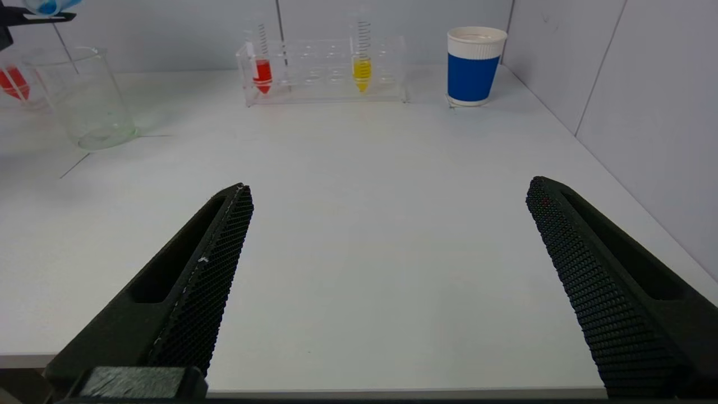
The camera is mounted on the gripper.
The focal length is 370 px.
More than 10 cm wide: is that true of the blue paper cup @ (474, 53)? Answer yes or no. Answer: no
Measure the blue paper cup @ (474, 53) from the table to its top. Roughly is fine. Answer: It stands 9 cm high.
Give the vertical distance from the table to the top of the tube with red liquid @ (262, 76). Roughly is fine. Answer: It reaches 9 cm.
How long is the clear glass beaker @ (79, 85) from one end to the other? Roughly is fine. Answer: Somewhere around 13 cm.
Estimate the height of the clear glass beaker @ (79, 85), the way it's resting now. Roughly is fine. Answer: Its top is 10 cm up.
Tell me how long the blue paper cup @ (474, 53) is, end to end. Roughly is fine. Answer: My estimate is 11 cm.
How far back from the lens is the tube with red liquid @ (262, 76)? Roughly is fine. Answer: The tube with red liquid @ (262, 76) sits about 53 cm away.
